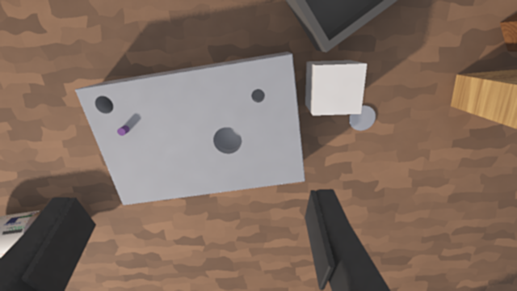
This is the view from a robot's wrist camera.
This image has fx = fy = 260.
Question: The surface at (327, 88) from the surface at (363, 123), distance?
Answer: Approximately 7 centimetres.

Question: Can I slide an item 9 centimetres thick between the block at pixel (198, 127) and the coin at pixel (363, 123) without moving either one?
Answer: No.

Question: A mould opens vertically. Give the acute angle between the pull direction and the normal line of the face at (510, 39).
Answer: Approximately 90°.

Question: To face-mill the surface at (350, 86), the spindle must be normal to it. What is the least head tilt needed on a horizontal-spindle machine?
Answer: Approximately 90°.

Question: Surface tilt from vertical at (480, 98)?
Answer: Approximately 0°.

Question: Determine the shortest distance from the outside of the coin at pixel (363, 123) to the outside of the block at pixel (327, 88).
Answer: Approximately 1 centimetre.

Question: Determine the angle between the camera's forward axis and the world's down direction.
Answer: Approximately 22°.

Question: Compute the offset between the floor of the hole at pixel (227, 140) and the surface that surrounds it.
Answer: Approximately 1 centimetre.

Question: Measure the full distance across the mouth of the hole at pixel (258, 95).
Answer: Approximately 1 centimetre.

